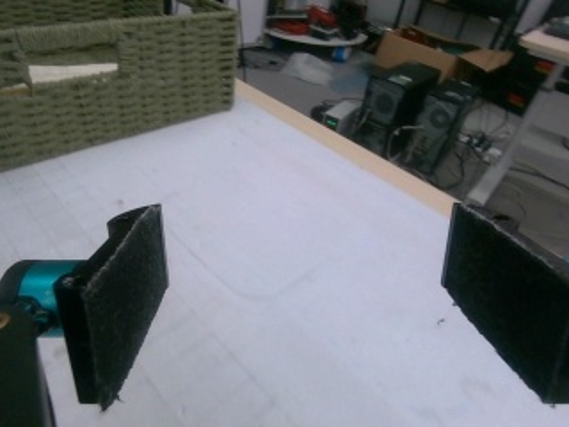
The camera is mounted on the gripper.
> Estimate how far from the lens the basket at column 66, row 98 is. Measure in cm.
35.5cm.
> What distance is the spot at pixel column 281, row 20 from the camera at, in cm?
281.1cm.
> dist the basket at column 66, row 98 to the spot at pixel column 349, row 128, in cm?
156.9cm.
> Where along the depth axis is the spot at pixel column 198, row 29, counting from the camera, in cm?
41.7cm.
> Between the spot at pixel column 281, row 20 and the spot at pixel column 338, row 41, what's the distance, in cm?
44.4cm.
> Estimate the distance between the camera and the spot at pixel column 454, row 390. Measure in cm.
25.2cm.
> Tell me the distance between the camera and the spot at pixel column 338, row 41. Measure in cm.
280.7cm.
